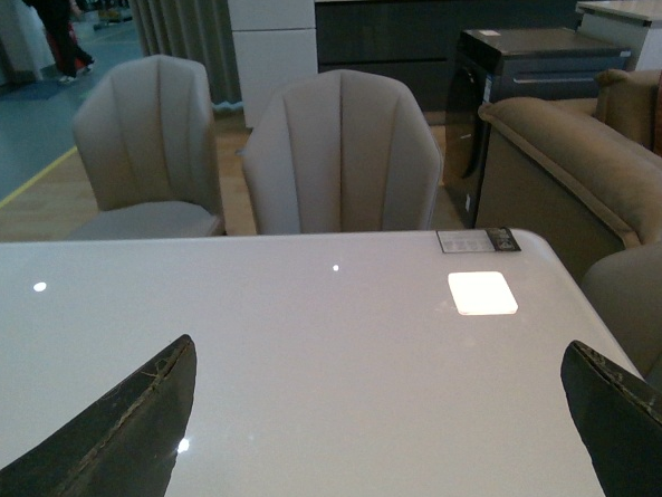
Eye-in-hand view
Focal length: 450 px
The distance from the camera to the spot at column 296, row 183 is 40.7 inches.
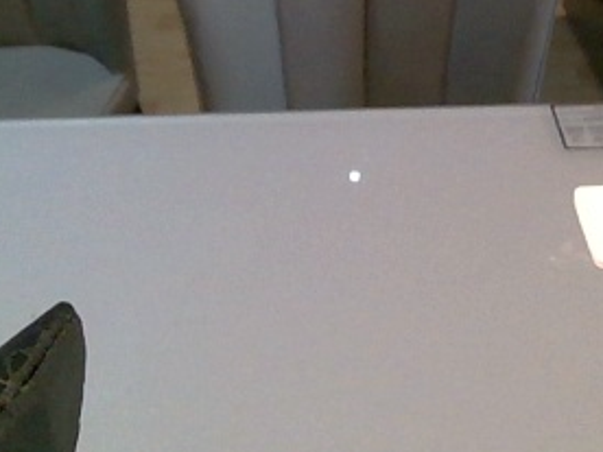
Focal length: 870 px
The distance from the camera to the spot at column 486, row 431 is 20.7 inches.
